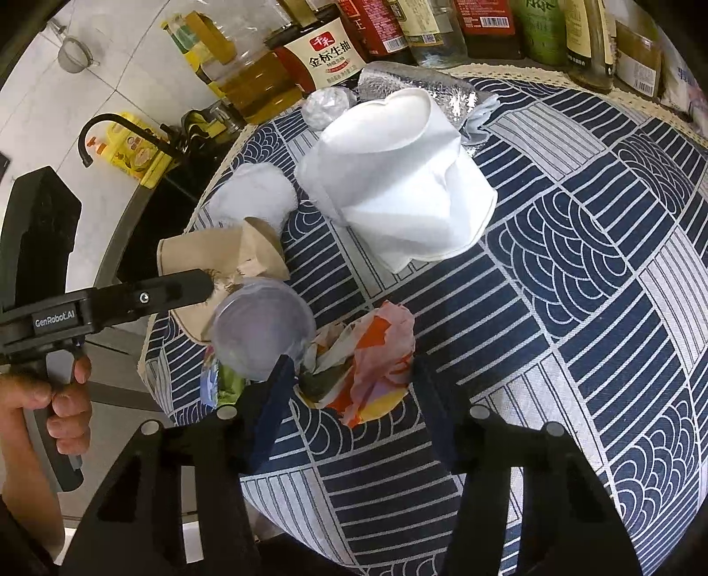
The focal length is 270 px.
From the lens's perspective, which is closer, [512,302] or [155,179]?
[512,302]

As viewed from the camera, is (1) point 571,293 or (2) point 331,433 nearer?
(1) point 571,293

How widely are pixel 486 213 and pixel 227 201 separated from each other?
18.8cm

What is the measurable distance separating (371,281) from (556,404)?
4.98 inches

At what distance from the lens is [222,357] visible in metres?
0.137

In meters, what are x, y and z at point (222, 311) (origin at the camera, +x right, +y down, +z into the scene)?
(-0.069, 0.009, 0.135)

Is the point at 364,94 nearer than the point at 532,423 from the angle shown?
No

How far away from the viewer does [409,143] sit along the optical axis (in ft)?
0.273

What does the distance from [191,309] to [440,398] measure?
5.38 inches

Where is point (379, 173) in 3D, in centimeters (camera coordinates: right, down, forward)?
(1.1, -4.6, 9.7)

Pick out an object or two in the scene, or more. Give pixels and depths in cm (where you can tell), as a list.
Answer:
- black curved tap (137, 130)
- translucent plastic lid (261, 328): 14.3 cm
- crumpled orange-and-white wrapper (372, 358): 10.4 cm

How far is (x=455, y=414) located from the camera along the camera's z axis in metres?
0.072

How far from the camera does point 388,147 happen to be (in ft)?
0.281

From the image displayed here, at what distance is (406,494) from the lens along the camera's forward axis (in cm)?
11.1

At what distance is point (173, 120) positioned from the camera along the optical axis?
0.513 metres

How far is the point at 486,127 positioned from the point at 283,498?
0.302 metres

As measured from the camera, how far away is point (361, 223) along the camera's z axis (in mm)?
118

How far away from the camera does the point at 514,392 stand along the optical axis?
107mm
